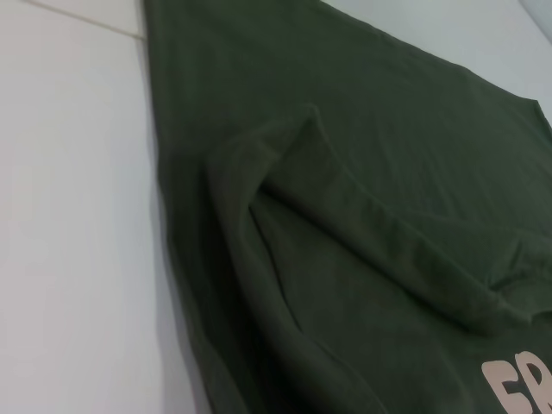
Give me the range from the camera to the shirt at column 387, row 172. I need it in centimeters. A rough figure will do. ~35 cm
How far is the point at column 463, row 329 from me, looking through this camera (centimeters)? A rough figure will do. ~30 cm
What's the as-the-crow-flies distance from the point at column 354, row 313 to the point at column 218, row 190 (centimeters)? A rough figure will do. ~9 cm
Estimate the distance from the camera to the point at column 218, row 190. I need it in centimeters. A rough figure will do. ~25 cm
